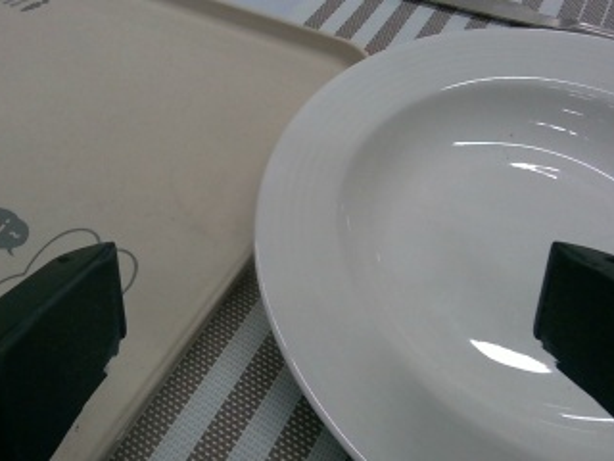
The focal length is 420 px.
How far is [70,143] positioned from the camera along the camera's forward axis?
213 millimetres

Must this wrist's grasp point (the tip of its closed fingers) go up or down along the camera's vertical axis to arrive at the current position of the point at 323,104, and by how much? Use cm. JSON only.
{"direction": "up", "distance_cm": 6.0}

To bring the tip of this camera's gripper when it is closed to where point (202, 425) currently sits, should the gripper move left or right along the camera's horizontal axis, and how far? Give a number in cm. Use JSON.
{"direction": "left", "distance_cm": 4.0}

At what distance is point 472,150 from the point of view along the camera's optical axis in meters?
0.20

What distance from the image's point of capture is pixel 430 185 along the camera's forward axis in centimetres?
18.6

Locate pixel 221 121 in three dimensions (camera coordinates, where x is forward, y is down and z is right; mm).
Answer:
(218, -57, -45)

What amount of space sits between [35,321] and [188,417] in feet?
0.32

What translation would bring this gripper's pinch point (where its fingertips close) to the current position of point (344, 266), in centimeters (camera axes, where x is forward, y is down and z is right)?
(3.4, 0.6, 0.9)

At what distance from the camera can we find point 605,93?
0.608 feet

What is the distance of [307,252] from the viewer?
0.14 meters

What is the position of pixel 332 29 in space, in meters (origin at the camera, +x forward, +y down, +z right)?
(0.261, -0.126, 0.016)

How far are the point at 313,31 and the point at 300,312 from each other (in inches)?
6.96

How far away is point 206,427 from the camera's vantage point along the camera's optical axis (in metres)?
0.14

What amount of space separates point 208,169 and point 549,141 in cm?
16.0

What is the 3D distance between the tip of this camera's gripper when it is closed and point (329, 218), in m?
0.04

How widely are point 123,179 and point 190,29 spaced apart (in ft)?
0.40

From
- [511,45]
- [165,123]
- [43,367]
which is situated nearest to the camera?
[43,367]

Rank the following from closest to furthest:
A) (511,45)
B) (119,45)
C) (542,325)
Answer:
(542,325), (511,45), (119,45)

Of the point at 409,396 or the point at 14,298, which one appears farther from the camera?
the point at 409,396

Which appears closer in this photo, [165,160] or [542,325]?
[542,325]

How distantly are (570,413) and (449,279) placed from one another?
57 millimetres

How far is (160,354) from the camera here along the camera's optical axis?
0.505 ft

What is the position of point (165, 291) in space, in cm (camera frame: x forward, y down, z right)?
(16.8, 2.5, -5.8)

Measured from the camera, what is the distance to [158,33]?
0.26m

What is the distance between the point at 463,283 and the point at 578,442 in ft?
0.20

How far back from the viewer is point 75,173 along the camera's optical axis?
0.662 ft

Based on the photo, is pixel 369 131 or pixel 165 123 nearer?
pixel 369 131
